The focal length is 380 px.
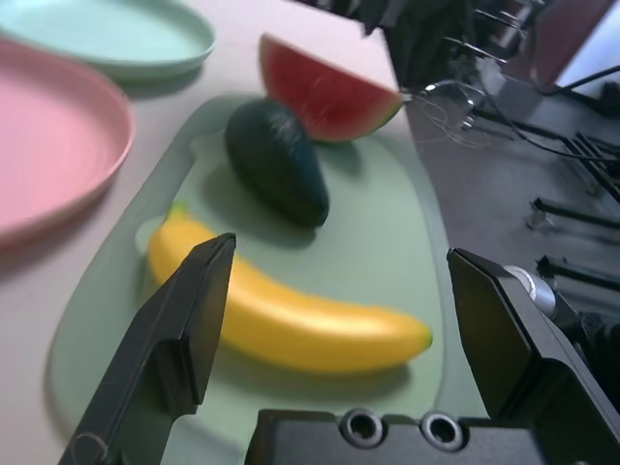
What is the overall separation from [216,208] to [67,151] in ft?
0.34

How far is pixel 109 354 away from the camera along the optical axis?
16.7 cm

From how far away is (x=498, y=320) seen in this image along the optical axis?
92 millimetres

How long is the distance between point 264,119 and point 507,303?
0.631 ft

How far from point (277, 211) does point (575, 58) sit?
370.2 centimetres

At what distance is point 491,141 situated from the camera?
98.12 inches

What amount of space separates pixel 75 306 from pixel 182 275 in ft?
0.38

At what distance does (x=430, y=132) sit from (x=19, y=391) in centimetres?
250.8

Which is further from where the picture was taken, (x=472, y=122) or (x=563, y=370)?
(x=472, y=122)

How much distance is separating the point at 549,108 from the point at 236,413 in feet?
12.19

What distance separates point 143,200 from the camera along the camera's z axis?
23.9 centimetres

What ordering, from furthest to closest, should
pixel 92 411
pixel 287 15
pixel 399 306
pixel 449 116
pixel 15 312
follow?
1. pixel 449 116
2. pixel 287 15
3. pixel 399 306
4. pixel 15 312
5. pixel 92 411

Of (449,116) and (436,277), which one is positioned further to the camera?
(449,116)

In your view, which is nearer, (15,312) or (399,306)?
(15,312)

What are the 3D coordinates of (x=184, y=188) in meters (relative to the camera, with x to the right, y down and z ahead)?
(-0.085, -0.031, 0.257)

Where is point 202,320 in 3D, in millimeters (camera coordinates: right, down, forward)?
(-25, 20, 91)

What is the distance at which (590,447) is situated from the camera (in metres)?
0.07

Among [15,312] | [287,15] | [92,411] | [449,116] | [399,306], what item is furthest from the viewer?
[449,116]

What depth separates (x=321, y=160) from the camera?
13.03 inches

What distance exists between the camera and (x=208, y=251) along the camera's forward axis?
10.7 cm

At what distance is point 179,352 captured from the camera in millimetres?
79

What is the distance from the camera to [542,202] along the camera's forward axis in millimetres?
1894

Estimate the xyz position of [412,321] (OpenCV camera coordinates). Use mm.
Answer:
(51, 43, 191)
